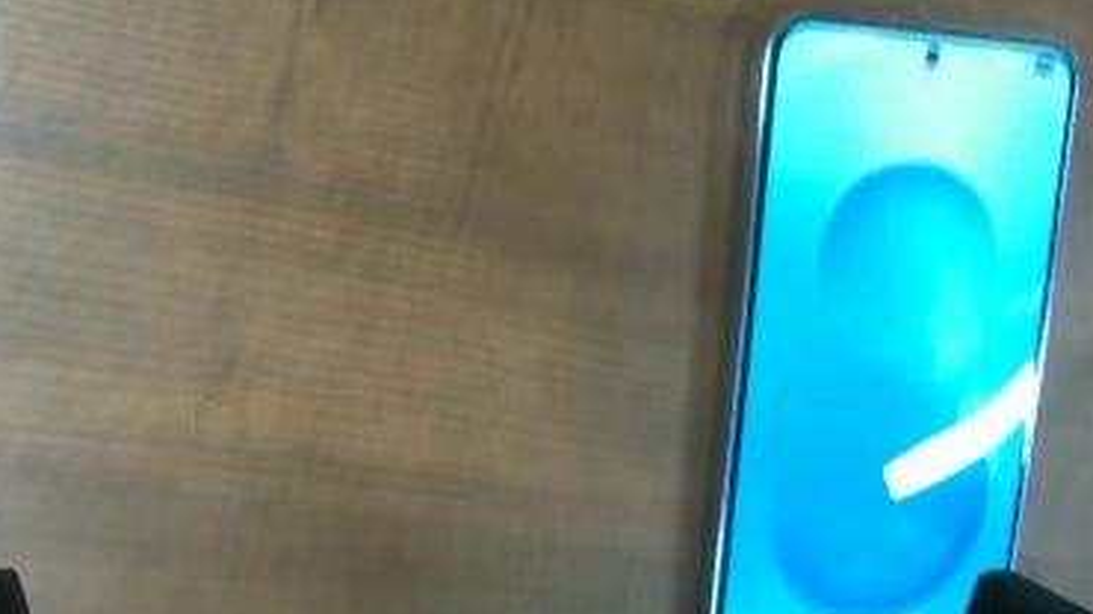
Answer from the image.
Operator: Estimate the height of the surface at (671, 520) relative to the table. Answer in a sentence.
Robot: The surface at (671, 520) is 0.0 centimeters above the table.
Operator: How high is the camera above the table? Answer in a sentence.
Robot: The lens's height over the table is 17.5 centimeters.
